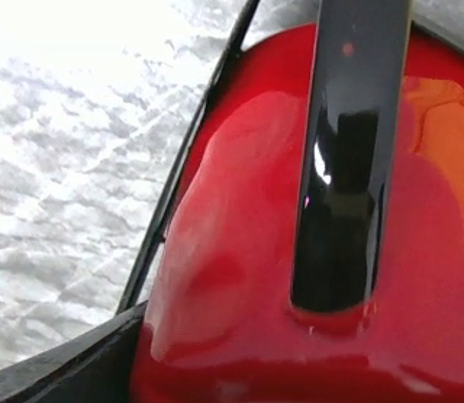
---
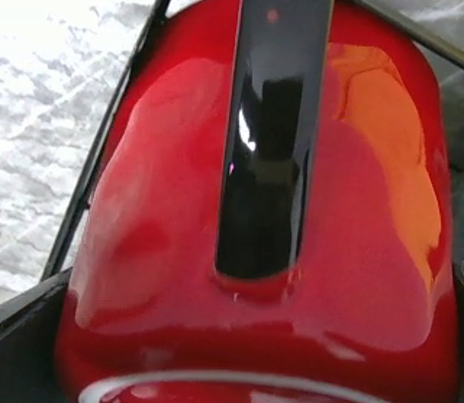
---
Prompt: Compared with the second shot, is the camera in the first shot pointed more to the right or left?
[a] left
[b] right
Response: a

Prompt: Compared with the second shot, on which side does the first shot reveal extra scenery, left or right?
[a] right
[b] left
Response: b

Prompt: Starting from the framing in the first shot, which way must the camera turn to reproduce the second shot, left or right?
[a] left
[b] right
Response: b

